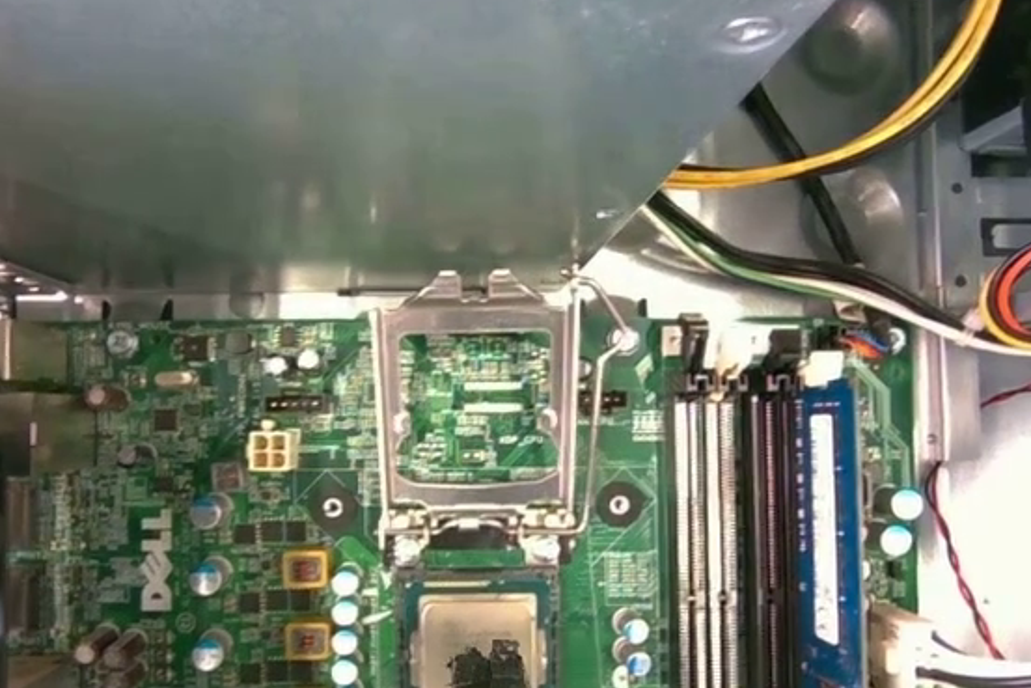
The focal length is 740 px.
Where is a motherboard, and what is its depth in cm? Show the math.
Position in the image: (243, 580)
Edges: (20, 579), (909, 546)
Size in the image = sqrt((909 - 20)^2 + (579 - 546)^2) = 890 px
True size ≈ 23.0 cm
Depth = focal length * true size / size in the image = 740 * 23.0 / 890 = 19.1 cm
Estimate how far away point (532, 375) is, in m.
0.198
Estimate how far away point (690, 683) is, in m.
0.193
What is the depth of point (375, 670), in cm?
19.3
